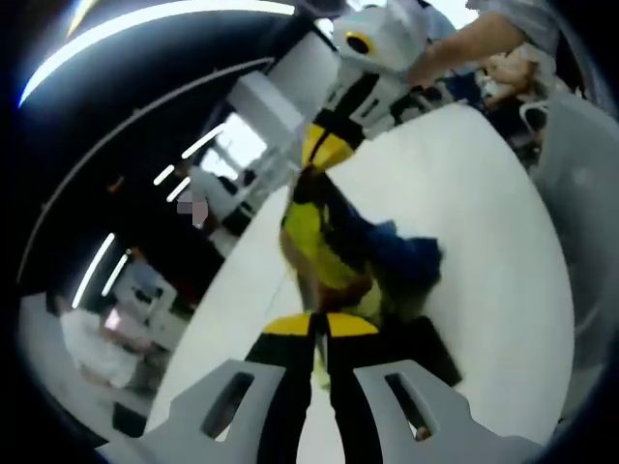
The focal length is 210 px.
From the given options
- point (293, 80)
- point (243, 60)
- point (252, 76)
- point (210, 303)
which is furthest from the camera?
point (293, 80)

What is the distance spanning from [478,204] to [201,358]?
0.812m

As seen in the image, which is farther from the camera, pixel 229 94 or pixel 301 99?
pixel 301 99

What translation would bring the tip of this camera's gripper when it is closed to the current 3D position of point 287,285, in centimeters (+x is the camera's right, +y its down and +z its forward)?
(-7.0, 8.8, 35.5)

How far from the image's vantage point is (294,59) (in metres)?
3.506

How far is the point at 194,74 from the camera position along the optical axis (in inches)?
84.02

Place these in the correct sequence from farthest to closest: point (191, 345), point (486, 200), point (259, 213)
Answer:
point (259, 213) → point (191, 345) → point (486, 200)

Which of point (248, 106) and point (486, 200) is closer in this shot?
point (486, 200)

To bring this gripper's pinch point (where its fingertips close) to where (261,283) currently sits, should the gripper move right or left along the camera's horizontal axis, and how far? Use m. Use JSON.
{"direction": "left", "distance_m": 0.162}

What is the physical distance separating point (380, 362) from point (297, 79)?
16.934ft

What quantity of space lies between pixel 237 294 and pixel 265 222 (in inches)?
15.96

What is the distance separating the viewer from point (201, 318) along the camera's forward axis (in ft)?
2.285

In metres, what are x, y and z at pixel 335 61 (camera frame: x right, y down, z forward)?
(0.363, -3.552, 3.330)

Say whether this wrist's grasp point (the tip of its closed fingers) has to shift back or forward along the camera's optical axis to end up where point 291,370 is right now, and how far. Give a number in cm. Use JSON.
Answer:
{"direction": "back", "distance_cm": 6.5}

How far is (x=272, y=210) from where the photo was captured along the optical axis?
1018mm

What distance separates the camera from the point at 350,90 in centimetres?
17.6

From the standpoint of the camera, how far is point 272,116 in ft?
12.310

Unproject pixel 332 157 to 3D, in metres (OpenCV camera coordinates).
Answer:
(0.013, -0.065, 0.183)

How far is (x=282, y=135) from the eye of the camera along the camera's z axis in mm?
4035

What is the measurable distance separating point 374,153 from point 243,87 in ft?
13.709

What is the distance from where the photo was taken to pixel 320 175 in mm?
192

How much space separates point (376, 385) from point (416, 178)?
1.508 ft

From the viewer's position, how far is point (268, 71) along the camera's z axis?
3820 mm

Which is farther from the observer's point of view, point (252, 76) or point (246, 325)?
point (252, 76)

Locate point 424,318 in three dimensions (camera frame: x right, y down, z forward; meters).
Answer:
(0.132, 0.113, 0.215)

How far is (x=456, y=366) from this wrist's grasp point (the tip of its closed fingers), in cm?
18.5

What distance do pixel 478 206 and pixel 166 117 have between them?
13.122ft
